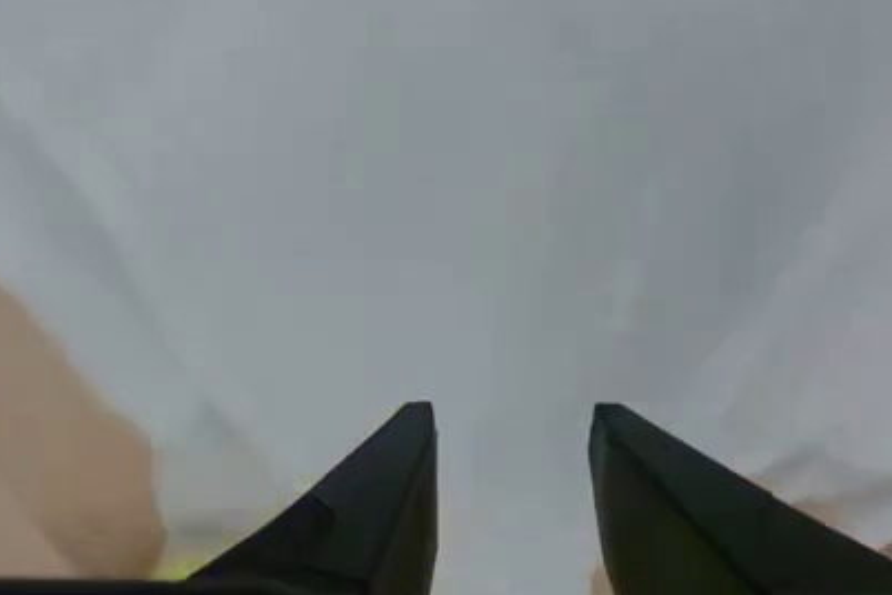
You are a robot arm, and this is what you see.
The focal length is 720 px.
What's the planar correction from the current tool axis to the cloth at (515, 163)? I need it in cm. Use a full sentence. Answer: The alignment correction needed for the cloth at (515, 163) in the gripper's frame is 0.8 cm to the right and 2.7 cm up.
How far does the hand have to reach forward to get level with the cloth at (515, 163)? I need it in cm. Use a full sentence. Answer: The forward distance from the fingertips along the gripper's pointing direction to the cloth at (515, 163) is 8.0 cm.
